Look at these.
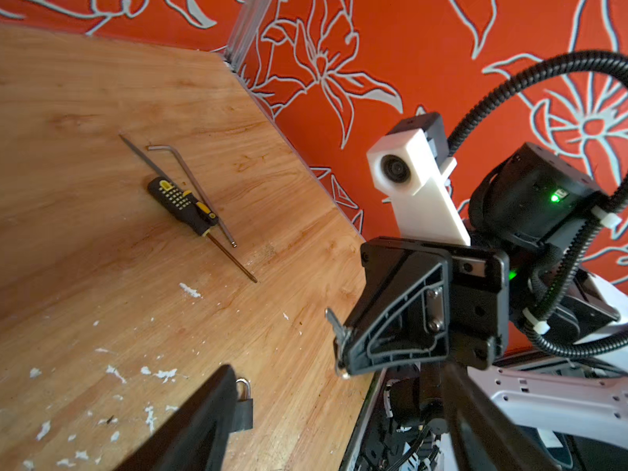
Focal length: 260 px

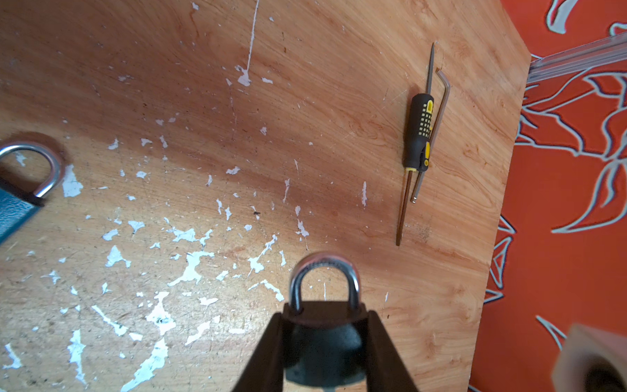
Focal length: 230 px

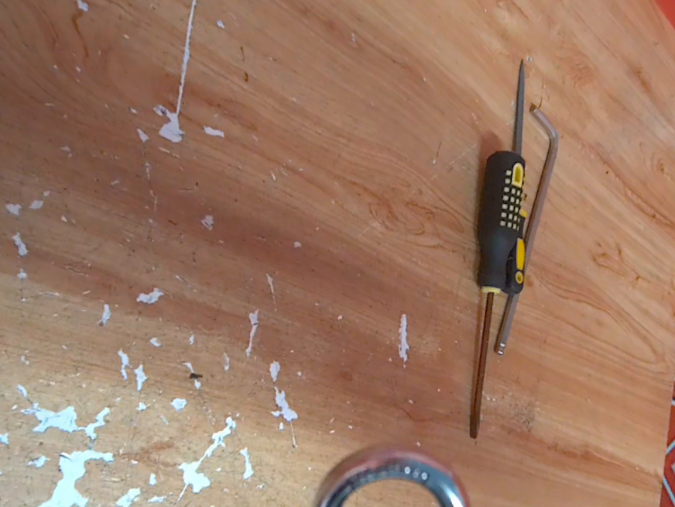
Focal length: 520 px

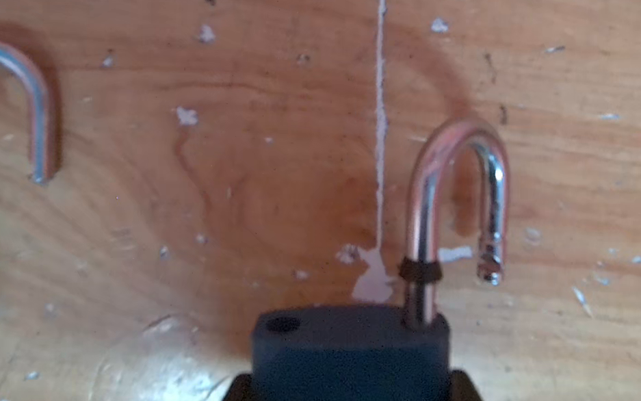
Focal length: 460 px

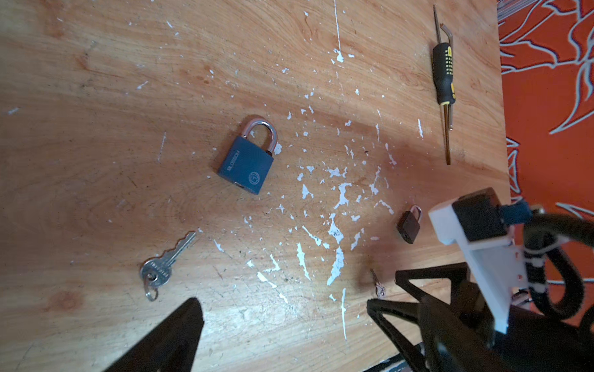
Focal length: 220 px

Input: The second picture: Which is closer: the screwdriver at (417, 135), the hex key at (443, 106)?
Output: The screwdriver
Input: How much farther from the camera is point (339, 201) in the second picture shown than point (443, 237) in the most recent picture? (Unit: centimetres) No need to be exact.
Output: 9 centimetres
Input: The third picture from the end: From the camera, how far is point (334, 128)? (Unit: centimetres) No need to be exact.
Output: Approx. 32 centimetres
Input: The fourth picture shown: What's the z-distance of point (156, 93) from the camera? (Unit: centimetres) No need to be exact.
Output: Approx. 11 centimetres
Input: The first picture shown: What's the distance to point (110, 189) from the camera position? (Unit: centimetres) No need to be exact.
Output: Approx. 36 centimetres
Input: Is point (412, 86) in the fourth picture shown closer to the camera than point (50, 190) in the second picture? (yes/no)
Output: Yes
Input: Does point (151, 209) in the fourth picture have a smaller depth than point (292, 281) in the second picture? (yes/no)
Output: No
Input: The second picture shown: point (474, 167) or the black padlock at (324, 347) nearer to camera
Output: The black padlock at (324, 347)
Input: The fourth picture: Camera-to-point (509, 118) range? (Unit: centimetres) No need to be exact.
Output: Approx. 11 centimetres
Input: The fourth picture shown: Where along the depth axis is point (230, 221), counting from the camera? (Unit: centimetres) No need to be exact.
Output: Approx. 11 centimetres
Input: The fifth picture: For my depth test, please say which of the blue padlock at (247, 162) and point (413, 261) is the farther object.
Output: Point (413, 261)
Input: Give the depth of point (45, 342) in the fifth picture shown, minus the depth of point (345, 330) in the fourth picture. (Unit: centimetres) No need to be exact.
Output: 5 centimetres
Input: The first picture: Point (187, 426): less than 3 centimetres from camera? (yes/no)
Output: No
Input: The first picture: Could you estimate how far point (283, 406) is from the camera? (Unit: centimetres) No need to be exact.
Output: Approx. 36 centimetres
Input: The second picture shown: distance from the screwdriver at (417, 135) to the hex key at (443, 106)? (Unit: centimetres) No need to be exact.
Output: Approx. 10 centimetres
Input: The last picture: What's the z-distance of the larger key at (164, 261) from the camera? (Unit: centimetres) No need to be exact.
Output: Approx. 17 centimetres
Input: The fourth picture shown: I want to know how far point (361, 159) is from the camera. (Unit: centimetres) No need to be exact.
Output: Approx. 11 centimetres
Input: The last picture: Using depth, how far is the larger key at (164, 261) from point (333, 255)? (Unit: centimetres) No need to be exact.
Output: Approx. 16 centimetres
